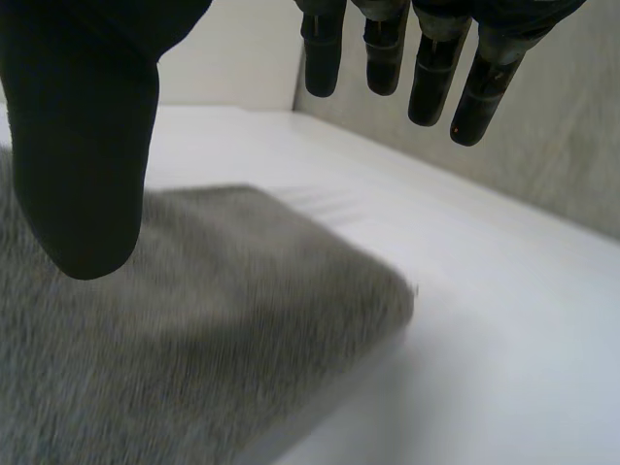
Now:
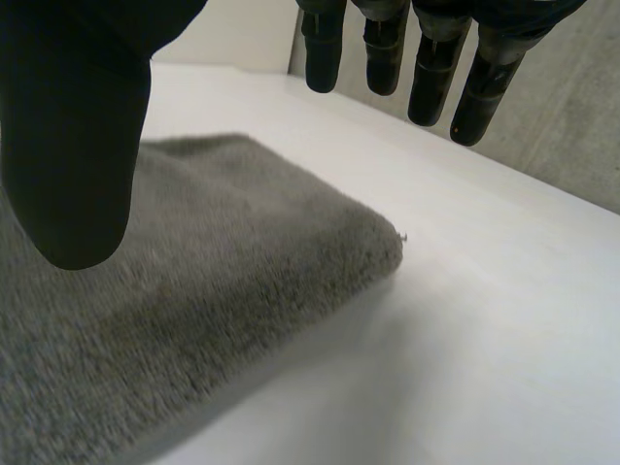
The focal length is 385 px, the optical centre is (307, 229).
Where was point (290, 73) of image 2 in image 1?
[294, 109]
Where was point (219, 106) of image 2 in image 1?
[226, 149]
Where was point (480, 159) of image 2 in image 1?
[486, 192]
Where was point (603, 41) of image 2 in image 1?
[602, 77]
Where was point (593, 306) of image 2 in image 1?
[613, 353]
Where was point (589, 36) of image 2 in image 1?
[587, 73]
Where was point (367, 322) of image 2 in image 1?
[383, 383]
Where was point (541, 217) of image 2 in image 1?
[552, 254]
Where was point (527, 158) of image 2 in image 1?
[533, 191]
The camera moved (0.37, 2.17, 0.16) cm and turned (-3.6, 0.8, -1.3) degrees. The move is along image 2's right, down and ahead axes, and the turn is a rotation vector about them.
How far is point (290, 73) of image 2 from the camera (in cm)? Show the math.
Match in image 1: (294, 109)
Lens distortion: small
Corrected for the turn = (294, 109) rotated by (3.6, -0.8, 1.3) degrees = (291, 81)
Disparity in y = 81 - 73 = 8 px, too small to triangulate
Depth by eye ≈ 90.9 cm
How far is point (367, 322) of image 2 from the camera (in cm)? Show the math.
Match in image 1: (383, 383)
Lens distortion: small
Corrected for the turn = (383, 383) rotated by (3.6, -0.8, 1.3) degrees = (373, 357)
Disparity in y = 357 - 322 = 35 px
Pixels from centre = 357 - 229 = 128 px
Depth = (focal length · move down - pixels from centre · move ahead) / disparity = (385 · 2.17 - 128 · 0.16) / 35 = (835.45 - 20.48) / 35 = 814.97 / 35 = 23.3 cm
